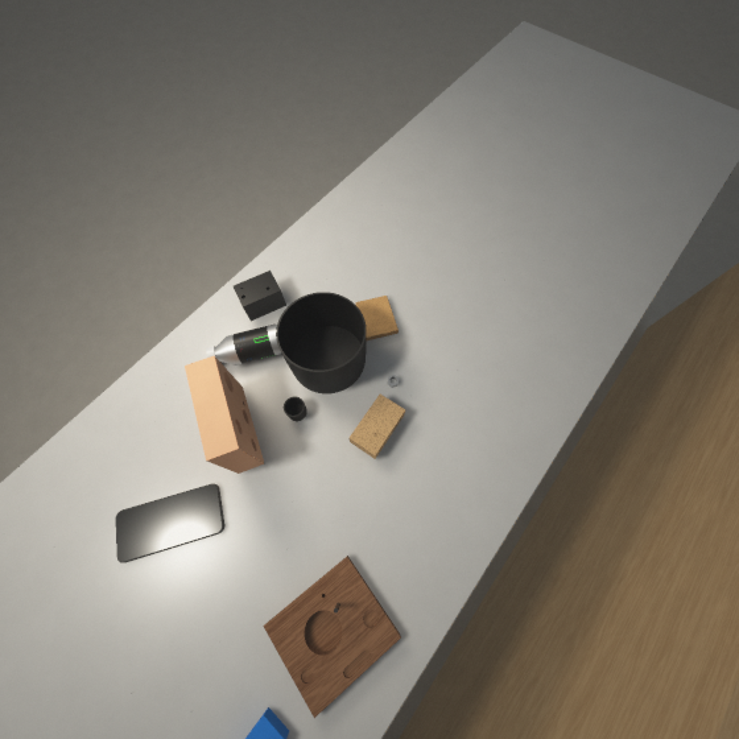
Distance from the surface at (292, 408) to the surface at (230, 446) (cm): 17 cm
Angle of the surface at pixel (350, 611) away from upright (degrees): 90°
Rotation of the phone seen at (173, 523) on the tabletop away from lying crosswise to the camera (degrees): 17°
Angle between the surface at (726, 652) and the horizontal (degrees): 90°
